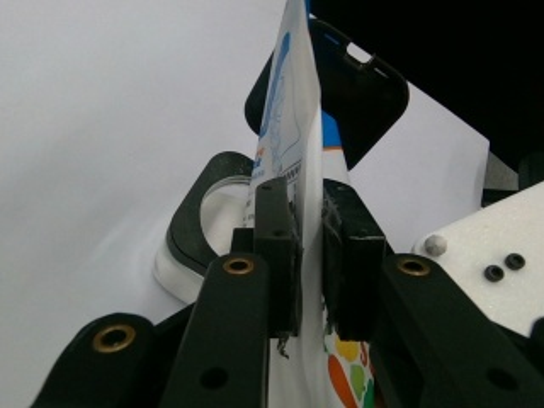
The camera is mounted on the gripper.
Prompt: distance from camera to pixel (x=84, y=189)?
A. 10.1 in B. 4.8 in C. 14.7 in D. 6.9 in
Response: A

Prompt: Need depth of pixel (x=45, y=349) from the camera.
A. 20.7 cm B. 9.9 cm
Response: A

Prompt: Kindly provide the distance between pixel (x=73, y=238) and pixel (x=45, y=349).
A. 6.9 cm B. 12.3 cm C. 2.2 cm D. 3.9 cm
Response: A

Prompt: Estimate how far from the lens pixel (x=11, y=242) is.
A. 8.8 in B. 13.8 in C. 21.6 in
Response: A

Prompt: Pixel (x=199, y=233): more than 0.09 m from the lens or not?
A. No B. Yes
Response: B

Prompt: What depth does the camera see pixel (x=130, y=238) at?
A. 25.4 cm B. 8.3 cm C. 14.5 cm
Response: A

